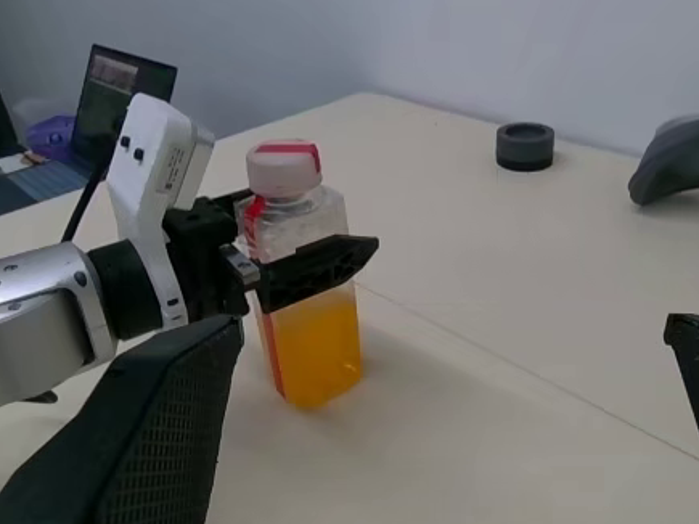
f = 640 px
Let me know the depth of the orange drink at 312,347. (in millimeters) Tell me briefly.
Depth: 376 mm.
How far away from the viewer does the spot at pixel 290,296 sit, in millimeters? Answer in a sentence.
The spot at pixel 290,296 sits about 335 mm away.
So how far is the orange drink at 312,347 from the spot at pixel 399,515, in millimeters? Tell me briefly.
About 106 mm.
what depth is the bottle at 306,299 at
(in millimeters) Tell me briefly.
Around 356 mm.
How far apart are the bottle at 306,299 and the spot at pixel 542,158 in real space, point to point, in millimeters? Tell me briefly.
Somewhere around 418 mm.
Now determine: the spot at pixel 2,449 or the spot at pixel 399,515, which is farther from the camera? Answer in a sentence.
It would be the spot at pixel 2,449.
